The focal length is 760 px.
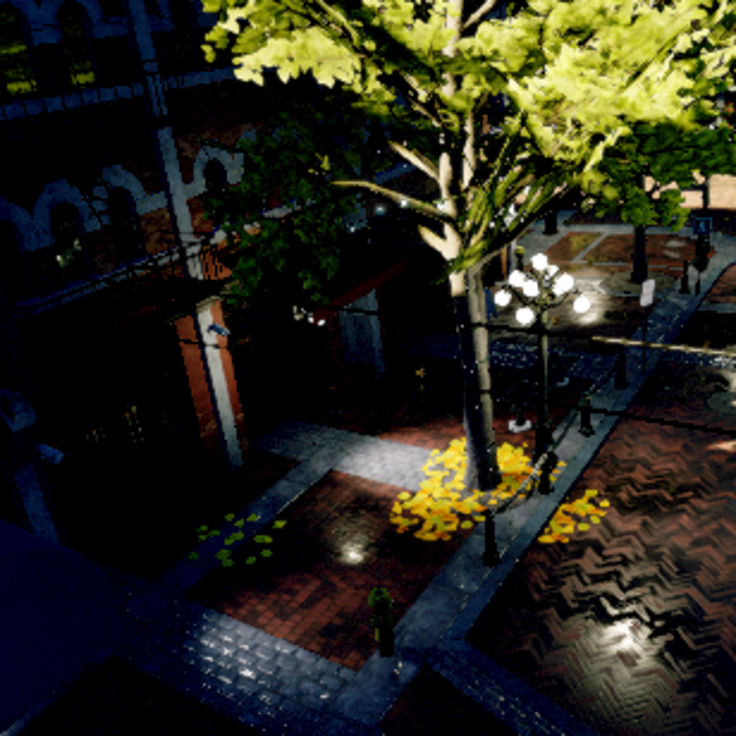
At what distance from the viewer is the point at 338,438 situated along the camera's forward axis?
14.7 meters

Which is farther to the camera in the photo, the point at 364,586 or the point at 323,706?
the point at 364,586

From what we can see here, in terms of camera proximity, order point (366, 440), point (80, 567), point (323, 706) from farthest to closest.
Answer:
point (366, 440) > point (323, 706) > point (80, 567)

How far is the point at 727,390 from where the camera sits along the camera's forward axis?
1499cm

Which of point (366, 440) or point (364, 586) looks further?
point (366, 440)

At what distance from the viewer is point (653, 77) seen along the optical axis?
7294 mm

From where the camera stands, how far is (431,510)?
1225 centimetres

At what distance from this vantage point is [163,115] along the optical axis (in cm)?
1103

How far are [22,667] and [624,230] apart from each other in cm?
2375

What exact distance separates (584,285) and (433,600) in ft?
42.6

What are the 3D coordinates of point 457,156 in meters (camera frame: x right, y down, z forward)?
(1.08, -2.52, 9.25)

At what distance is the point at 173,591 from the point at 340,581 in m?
2.47

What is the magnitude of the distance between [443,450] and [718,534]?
474 centimetres

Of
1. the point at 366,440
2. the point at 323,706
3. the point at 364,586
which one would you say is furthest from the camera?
the point at 366,440

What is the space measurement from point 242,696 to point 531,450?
22.1ft

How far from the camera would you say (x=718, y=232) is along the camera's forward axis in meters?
24.2

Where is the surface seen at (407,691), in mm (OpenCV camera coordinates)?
(465, 3840, 8959)

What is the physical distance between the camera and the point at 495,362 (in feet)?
56.1

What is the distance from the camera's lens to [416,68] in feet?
26.4

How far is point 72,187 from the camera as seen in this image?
35.3 feet

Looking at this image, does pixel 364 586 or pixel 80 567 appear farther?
pixel 364 586

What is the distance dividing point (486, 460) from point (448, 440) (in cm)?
192

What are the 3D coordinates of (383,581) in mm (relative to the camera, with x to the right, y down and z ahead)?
(219, 3055, 10793)
